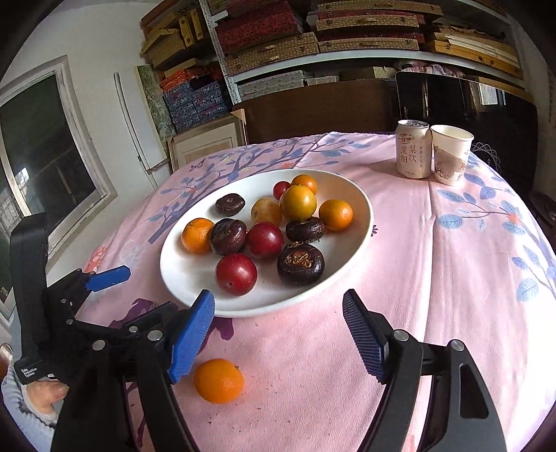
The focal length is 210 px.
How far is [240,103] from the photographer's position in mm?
1079

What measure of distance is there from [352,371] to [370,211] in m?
0.151

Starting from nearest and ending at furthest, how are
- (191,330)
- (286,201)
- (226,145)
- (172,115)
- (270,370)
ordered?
(191,330)
(270,370)
(286,201)
(226,145)
(172,115)

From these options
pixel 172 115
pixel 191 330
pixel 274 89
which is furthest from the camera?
pixel 172 115

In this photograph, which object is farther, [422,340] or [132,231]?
[132,231]

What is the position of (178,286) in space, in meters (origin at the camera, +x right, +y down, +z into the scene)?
(-0.105, 0.051, 0.201)

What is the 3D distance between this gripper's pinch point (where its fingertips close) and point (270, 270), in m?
0.088

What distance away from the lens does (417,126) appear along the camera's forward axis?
242 mm

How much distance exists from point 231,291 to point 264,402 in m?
0.102

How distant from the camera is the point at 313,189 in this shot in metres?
0.279

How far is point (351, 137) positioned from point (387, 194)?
0.940 ft

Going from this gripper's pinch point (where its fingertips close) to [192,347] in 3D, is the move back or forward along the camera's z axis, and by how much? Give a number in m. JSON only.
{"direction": "back", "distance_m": 0.049}

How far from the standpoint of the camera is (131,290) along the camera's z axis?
256mm

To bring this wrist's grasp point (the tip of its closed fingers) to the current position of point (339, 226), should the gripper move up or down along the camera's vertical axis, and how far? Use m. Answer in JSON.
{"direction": "up", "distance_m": 0.048}

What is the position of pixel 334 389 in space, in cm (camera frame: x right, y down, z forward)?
(3.9, 10.8, 12.1)

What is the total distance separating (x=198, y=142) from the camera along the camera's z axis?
125.0cm

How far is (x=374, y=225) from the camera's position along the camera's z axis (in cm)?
23.8

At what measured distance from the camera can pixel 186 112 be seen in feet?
4.175

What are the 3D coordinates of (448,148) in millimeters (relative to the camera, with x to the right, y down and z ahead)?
(243, -127, 217)

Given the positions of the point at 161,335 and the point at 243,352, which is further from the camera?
the point at 243,352

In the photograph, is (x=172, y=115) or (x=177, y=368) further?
(x=172, y=115)

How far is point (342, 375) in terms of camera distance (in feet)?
0.419

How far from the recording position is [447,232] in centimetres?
19.1

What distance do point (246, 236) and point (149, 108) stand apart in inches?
63.25

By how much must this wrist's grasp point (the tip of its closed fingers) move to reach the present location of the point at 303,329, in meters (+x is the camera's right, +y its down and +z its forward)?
(0.018, 0.041, 0.038)

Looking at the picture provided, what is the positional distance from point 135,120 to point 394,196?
159.1 centimetres

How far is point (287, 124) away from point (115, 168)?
3.683ft
